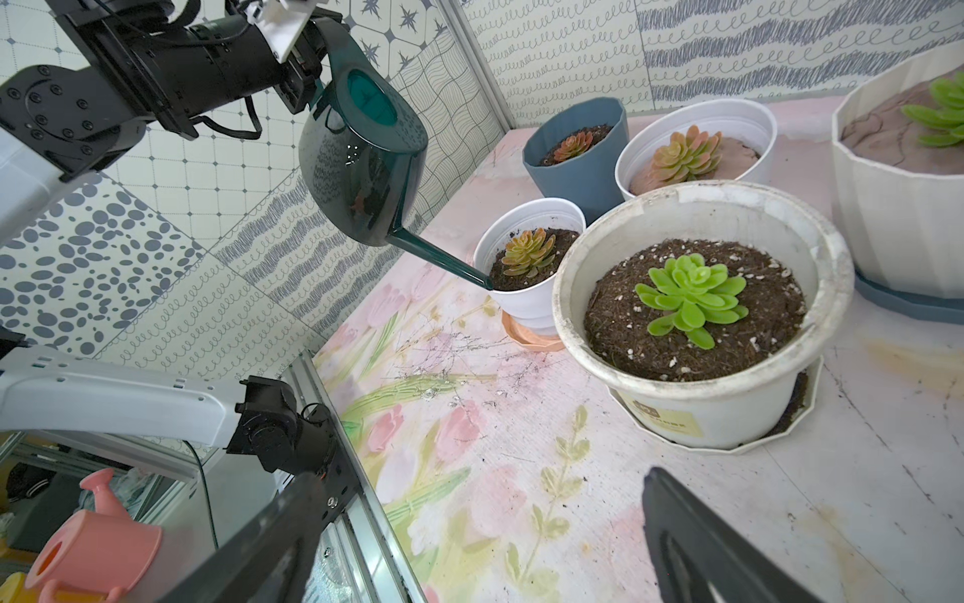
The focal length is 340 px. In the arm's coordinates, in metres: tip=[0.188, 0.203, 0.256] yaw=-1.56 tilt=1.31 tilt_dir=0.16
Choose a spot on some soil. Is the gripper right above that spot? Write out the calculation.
Soil: at (664, 359)
Where the gripper would land: below the picture
Error right in the picture: about 0.069 m
Error up in the picture: about 0.105 m
Picture right, in the arm's axes = (cos(yaw), sin(yaw)) = (cos(-1.56), sin(-1.56)) = (0.011, -1.000)
Picture up, in the arm's axes = (-sin(yaw), cos(yaw)) = (1.000, 0.011)
Move = error right * picture right + error up * picture up = 0.069 * (0.011, -1.000) + 0.105 * (1.000, 0.011) = (0.106, -0.068) m
Target = tip + move = (0.188, 0.203) + (0.106, -0.068) = (0.294, 0.135) m
Length of the move = sqrt(0.106^2 + (-0.068)^2) = 0.126 m
Lined up (within 0.02 m)? 0.126 >= 0.02, so no
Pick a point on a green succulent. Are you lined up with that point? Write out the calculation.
Green succulent: at (698, 290)
Where the gripper would land: below the picture
Error right in the picture: about 0.102 m
Error up in the picture: about 0.129 m
Picture right, in the arm's axes = (cos(yaw), sin(yaw)) = (cos(-1.56), sin(-1.56)) = (0.011, -1.000)
Picture up, in the arm's axes = (-sin(yaw), cos(yaw)) = (1.000, 0.011)
Move = error right * picture right + error up * picture up = 0.102 * (0.011, -1.000) + 0.129 * (1.000, 0.011) = (0.130, -0.101) m
Target = tip + move = (0.188, 0.203) + (0.130, -0.101) = (0.318, 0.102) m
Length of the move = sqrt(0.130^2 + (-0.101)^2) = 0.165 m
Lined up (within 0.02 m)? 0.165 >= 0.02, so no
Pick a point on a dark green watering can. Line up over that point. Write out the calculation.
Dark green watering can: at (363, 143)
Where the gripper would land: below the picture
Error right in the picture: about -0.108 m
Error up in the picture: about 0.290 m
Picture right, in the arm's axes = (cos(yaw), sin(yaw)) = (cos(-1.56), sin(-1.56)) = (0.011, -1.000)
Picture up, in the arm's axes = (-sin(yaw), cos(yaw)) = (1.000, 0.011)
Move = error right * picture right + error up * picture up = -0.108 * (0.011, -1.000) + 0.290 * (1.000, 0.011) = (0.289, 0.111) m
Target = tip + move = (0.188, 0.203) + (0.289, 0.111) = (0.477, 0.314) m
Length of the move = sqrt(0.289^2 + 0.111^2) = 0.310 m
Lined up before moving (within 0.02 m)? 0.310 >= 0.02, so no
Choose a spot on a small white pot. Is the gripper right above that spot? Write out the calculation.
Small white pot: at (744, 120)
Where the gripper would land: below the picture
Error right in the picture: about 0.214 m
Error up in the picture: about 0.299 m
Picture right, in the arm's axes = (cos(yaw), sin(yaw)) = (cos(-1.56), sin(-1.56)) = (0.011, -1.000)
Picture up, in the arm's axes = (-sin(yaw), cos(yaw)) = (1.000, 0.011)
Move = error right * picture right + error up * picture up = 0.214 * (0.011, -1.000) + 0.299 * (1.000, 0.011) = (0.301, -0.211) m
Target = tip + move = (0.188, 0.203) + (0.301, -0.211) = (0.489, -0.008) m
Length of the move = sqrt(0.301^2 + (-0.211)^2) = 0.368 m
Lined up (within 0.02 m)? 0.368 >= 0.02, so no
